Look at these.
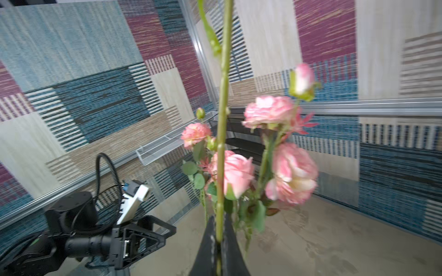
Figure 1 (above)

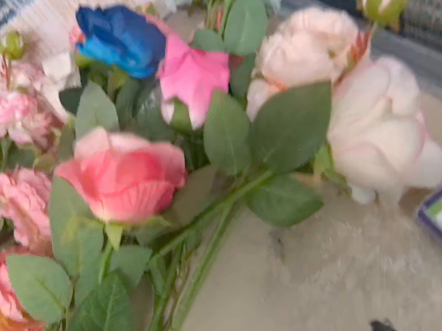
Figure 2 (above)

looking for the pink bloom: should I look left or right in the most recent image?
Left.
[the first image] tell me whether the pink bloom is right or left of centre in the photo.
Right.
